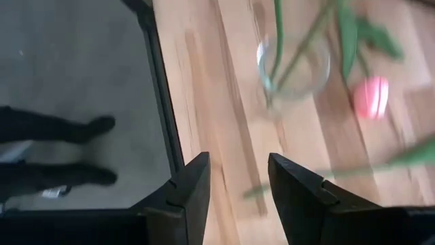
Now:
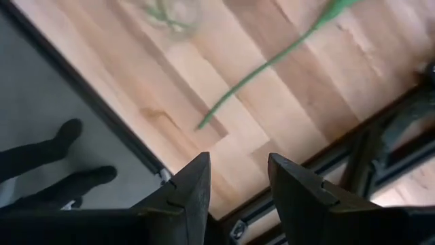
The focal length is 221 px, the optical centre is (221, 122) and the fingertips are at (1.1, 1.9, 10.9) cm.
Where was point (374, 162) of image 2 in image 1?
out of view
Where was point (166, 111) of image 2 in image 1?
[222, 167]
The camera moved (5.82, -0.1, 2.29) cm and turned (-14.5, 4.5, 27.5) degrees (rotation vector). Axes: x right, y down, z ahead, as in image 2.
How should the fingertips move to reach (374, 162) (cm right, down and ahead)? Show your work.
Match in image 1: out of view, so can't triangulate
Depth: about 20.8 cm
Right of the camera: about 14.6 cm
Down from the camera: about 3.9 cm
Offset = (right, down, depth) - fingertips = (14.6, 3.9, 20.8) - (1.1, 1.9, 10.9) = (13.5, 2.0, 9.9) cm
Would closing now pinch that exact spot? no
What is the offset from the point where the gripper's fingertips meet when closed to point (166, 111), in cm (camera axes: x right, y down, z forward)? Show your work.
Match in image 1: (222, 167)
Lens distortion: small
Without the rotation = (222, 167) rotated by (14.5, -4.5, -27.5) degrees = (213, 111)
Disparity in x = 213 - 166 = 47 px
Pixels from centre = 213 - 221 = -8 px
Depth = (focal length * move right - pixels from centre * move ahead) / disparity = (221 * 5.82 - (-8) * 2.29) / 47 = (1286.22 - (-18.32)) / 47 = 1304.54 / 47 = 27.8 cm
Right of the camera: about -7.1 cm
Down from the camera: about -1.3 cm
Offset = (right, down, depth) - fingertips = (-7.1, -1.3, 27.8) - (1.1, 1.9, 10.9) = (-8.2, -3.2, 16.9) cm
Would closing now pinch that exact spot? no
